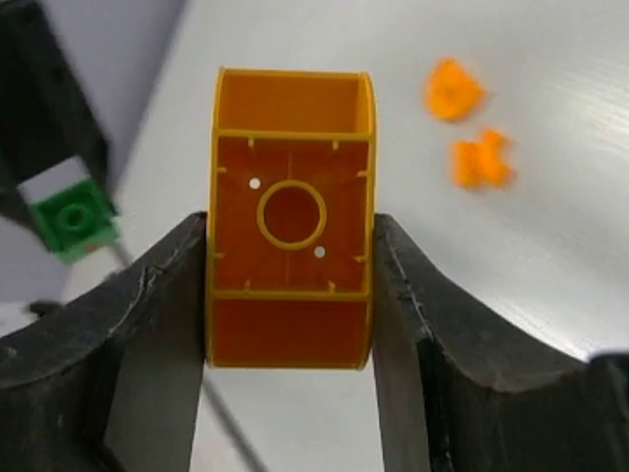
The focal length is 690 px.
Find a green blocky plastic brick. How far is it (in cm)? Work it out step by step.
Location: (76, 221)
Endpoints: (42, 238), (111, 204)
Apparent span = √((111 - 42)² + (238 - 204)²) = 77 px
Real span ≈ 3.7 cm
Depth = focal length × real span / apparent span = 690 × 3.7 / 77 = 33.2 cm
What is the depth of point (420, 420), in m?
0.07
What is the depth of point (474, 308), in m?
0.09
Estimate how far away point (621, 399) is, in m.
0.03
